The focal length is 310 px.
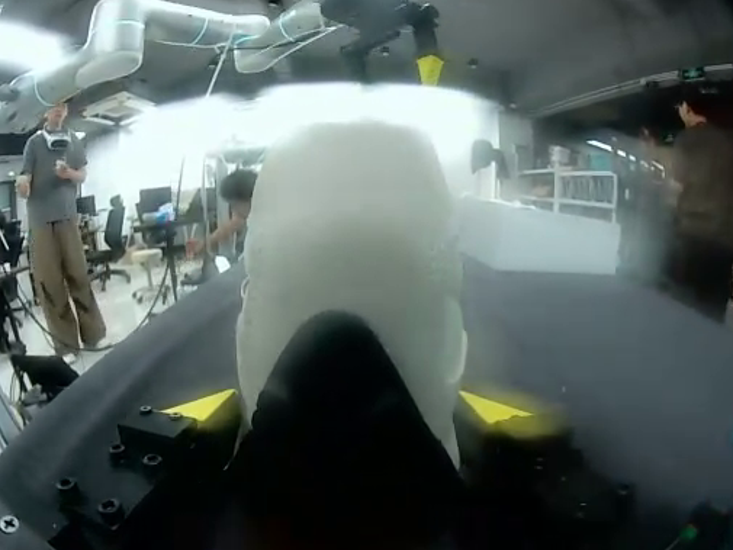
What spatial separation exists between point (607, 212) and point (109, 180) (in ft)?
23.568

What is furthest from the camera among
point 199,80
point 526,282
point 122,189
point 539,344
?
point 122,189

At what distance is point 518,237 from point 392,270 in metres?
0.416

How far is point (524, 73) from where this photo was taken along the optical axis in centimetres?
348.5

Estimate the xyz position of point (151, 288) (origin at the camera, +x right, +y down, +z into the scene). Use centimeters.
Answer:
(-226.9, 11.5, 267.6)

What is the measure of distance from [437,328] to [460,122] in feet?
17.159

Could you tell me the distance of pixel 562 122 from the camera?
4.054 metres

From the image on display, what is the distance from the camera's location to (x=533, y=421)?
0.074 m

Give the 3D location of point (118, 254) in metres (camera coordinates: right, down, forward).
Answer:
(-3.168, -0.305, 2.985)

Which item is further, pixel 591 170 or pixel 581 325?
pixel 591 170

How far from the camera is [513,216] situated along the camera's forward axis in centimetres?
41.3

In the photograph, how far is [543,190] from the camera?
4043 millimetres

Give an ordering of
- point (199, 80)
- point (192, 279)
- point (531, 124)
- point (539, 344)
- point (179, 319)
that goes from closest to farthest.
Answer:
point (539, 344)
point (179, 319)
point (192, 279)
point (199, 80)
point (531, 124)

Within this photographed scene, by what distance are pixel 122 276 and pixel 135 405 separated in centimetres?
431.1

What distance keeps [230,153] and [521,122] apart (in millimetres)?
4891

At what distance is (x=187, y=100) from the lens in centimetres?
346.4

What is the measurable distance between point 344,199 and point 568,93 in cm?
523.2

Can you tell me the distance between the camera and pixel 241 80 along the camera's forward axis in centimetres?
350.2

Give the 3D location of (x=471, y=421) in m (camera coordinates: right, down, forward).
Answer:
(0.034, 0.046, 0.085)

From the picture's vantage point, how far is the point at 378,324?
7.5 cm

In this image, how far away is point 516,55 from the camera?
3147 millimetres

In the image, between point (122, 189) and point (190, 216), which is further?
point (122, 189)

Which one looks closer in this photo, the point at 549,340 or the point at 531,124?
the point at 549,340
